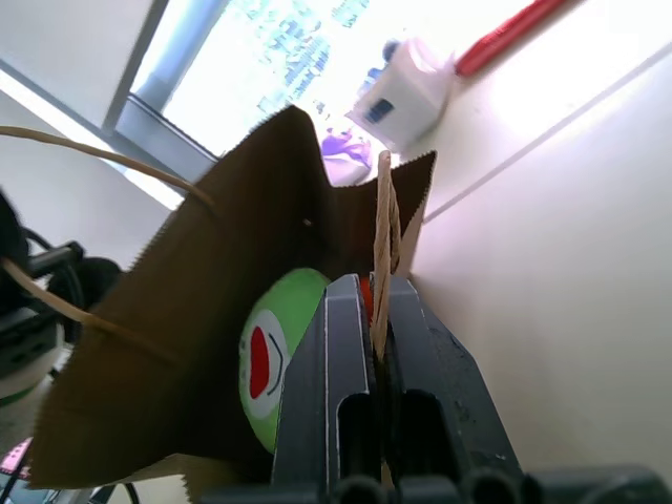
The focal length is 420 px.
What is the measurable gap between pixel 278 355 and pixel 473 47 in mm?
503

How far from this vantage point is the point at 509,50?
487 millimetres

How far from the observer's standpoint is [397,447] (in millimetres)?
61

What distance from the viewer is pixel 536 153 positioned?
29.9 centimetres

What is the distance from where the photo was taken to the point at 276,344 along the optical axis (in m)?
0.19

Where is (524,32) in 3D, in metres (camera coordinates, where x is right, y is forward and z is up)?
(0.229, 0.481, 0.261)

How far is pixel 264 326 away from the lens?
0.681 ft

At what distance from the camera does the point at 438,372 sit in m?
0.06

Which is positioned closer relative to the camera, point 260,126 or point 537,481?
point 537,481

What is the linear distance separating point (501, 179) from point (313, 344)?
0.944ft

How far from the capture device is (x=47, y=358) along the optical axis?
9.49 inches

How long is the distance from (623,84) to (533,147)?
65mm

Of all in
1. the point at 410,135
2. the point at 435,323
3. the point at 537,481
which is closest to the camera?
the point at 537,481

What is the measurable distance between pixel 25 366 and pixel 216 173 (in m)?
0.16

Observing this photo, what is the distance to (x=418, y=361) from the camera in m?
0.06

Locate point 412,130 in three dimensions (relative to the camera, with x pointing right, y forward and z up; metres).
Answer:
(0.108, 0.549, 0.163)

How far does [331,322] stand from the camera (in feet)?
0.24

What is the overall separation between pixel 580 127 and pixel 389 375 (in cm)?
28.7

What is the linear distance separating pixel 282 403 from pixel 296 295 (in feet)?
0.46

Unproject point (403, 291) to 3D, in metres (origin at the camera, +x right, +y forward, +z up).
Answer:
(0.014, 0.079, -0.007)

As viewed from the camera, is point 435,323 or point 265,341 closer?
point 435,323

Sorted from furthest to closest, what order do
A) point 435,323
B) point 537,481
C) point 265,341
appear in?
point 265,341
point 435,323
point 537,481

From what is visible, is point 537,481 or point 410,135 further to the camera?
point 410,135
